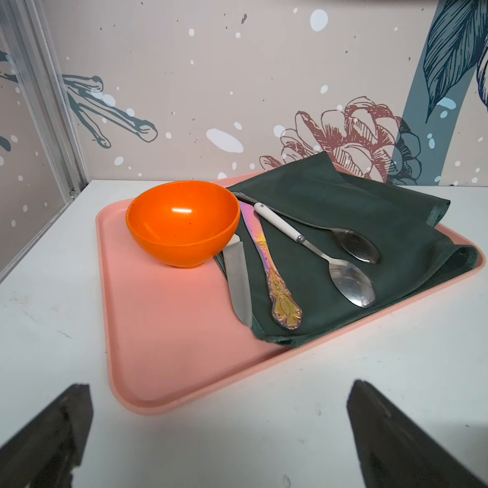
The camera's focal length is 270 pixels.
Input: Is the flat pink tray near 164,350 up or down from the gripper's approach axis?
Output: down
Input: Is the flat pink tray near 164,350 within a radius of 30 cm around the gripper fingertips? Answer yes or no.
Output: yes
